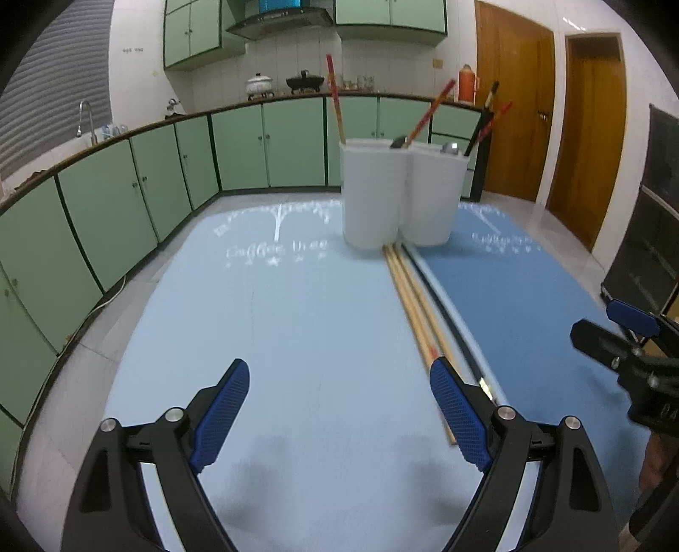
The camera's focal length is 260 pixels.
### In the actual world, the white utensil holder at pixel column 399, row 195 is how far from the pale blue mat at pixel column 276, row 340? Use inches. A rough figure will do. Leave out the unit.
8

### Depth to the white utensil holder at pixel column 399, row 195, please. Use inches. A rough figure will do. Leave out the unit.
11

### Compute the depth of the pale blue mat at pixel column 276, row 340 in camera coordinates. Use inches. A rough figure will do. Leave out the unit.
8

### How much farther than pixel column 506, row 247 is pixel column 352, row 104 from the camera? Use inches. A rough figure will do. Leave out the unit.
44

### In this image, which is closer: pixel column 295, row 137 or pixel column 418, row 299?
pixel column 418, row 299

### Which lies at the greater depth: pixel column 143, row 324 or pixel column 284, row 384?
pixel column 143, row 324

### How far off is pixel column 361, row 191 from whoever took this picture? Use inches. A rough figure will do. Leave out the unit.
11

